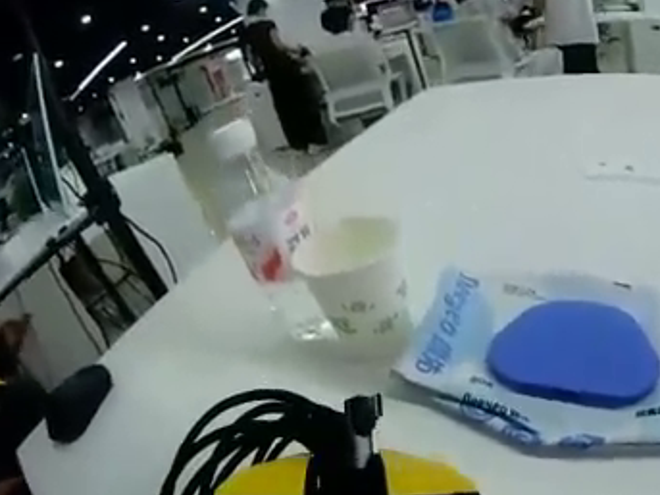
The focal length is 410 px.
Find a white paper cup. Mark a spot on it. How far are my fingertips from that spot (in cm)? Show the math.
Where the fingertips would meet: at (378, 448), depth ≈ 12.8 cm
White paper cup: at (347, 264), depth ≈ 25.5 cm
Ahead = object depth - fingertip depth = 25.5 - 12.8 = 12.7 cm
Right of the fingertips ≈ -0.9 cm
Down from the fingertips ≈ -6.6 cm
Straight-line distance = sqrt(ahead^2 + right^2 + down^2) = sqrt(12.7^2 + (-0.9)^2 + (-6.6)^2) = 14.3 cm
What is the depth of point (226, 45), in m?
4.855
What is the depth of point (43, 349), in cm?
131.8
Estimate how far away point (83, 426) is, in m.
0.323
